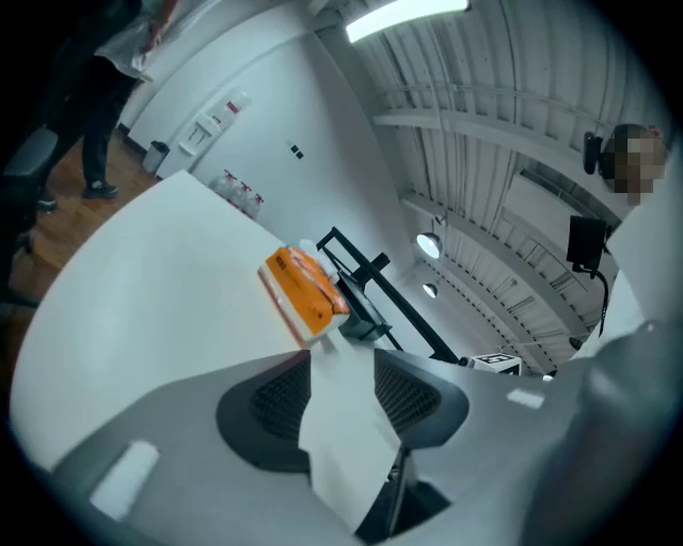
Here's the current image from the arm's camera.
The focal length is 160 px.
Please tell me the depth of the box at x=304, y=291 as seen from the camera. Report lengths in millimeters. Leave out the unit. 232
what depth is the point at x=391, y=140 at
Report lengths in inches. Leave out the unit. 93.2
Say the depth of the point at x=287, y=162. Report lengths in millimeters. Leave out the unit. 2007
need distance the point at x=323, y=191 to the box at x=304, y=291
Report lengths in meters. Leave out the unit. 2.754
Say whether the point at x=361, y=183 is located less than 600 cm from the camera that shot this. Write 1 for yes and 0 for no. 1
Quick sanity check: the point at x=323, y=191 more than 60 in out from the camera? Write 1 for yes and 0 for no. 1
